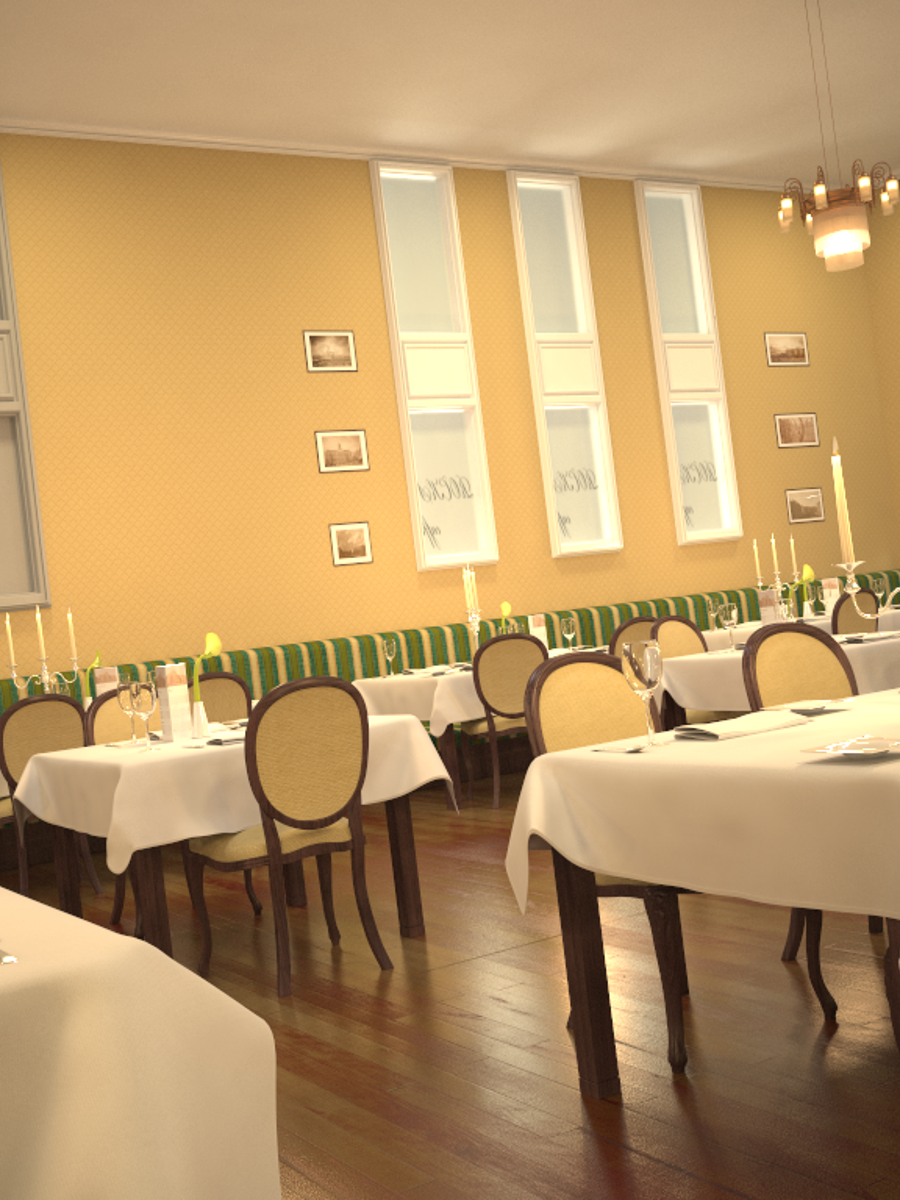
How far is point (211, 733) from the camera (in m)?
5.245
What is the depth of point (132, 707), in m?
5.126
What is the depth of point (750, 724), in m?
3.068
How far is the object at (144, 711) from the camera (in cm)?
469.9
